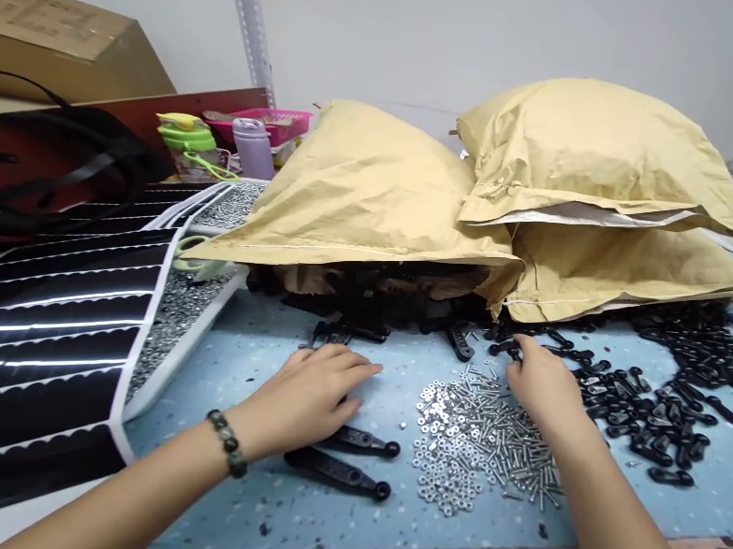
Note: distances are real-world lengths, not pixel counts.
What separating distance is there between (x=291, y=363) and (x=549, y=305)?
370 mm

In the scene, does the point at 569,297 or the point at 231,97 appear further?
the point at 231,97

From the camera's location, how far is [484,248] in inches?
14.00

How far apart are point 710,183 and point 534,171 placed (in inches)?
12.08

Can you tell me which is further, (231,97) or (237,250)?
(231,97)

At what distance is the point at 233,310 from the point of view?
467 millimetres

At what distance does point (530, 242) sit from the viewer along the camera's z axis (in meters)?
0.47

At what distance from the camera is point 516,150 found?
38.6cm

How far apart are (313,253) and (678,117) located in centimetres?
65.9

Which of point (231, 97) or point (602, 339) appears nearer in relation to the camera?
point (602, 339)

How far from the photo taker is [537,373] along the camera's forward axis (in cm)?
30.0

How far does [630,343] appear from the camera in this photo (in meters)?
0.42

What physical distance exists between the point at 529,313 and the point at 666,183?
0.35 meters

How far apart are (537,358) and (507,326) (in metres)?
0.12

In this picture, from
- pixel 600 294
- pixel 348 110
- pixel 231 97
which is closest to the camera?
pixel 600 294

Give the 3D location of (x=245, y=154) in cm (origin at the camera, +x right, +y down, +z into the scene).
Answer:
(-27.2, -37.5, 74.9)

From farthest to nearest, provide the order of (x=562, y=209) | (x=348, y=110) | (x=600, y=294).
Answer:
(x=348, y=110) > (x=600, y=294) > (x=562, y=209)

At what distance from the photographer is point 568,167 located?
0.37m

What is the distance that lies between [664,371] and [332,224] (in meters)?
0.57

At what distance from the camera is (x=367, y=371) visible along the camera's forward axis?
0.32 metres

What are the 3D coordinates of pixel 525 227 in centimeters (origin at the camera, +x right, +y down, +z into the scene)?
(29.7, -11.6, 49.8)

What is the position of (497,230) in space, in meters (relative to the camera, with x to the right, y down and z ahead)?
(0.195, -0.088, 0.408)

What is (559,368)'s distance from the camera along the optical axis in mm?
299
